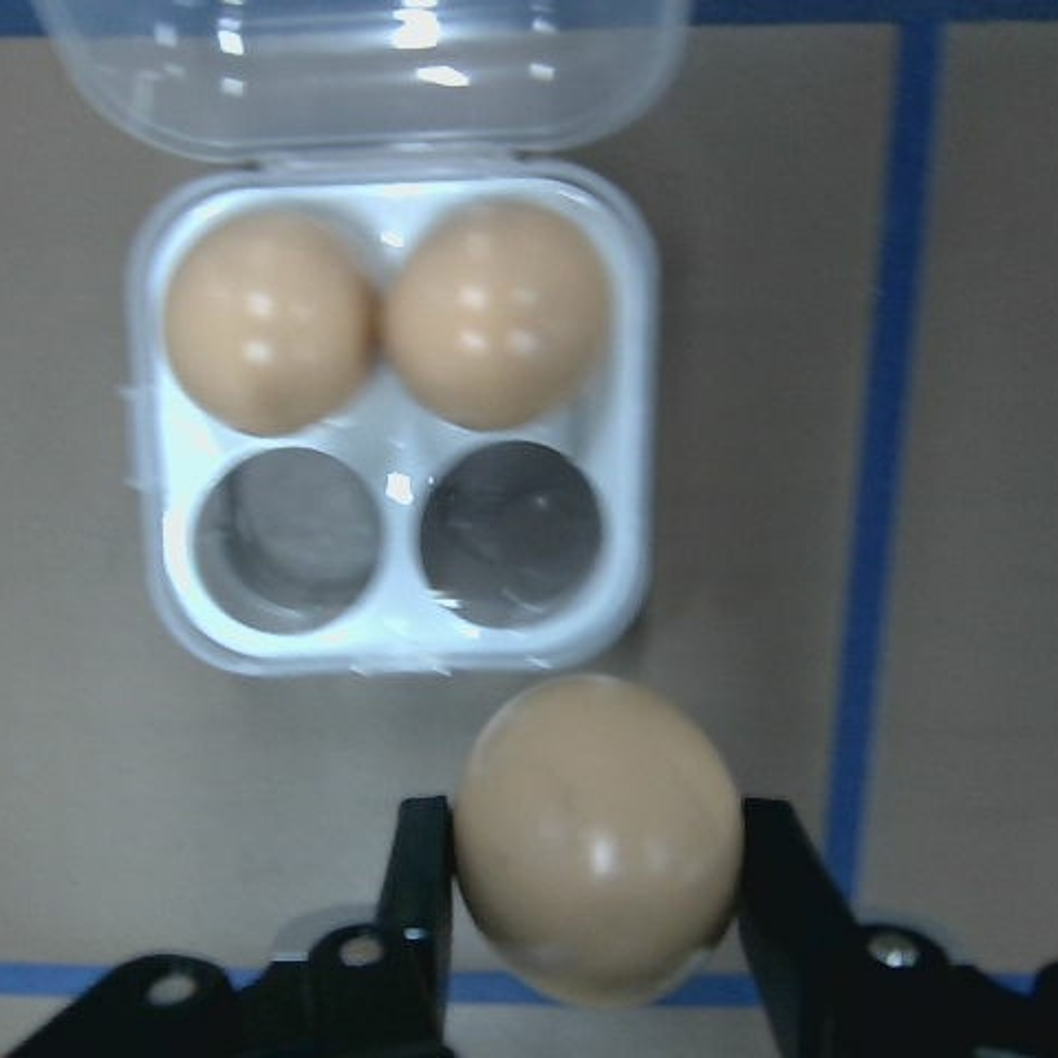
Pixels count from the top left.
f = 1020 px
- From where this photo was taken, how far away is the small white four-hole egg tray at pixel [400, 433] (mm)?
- 208 mm
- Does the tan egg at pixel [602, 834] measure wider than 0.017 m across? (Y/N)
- Y
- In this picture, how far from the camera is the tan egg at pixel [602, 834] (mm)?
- 129 mm
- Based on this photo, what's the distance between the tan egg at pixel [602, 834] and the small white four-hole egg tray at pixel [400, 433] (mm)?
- 103 mm
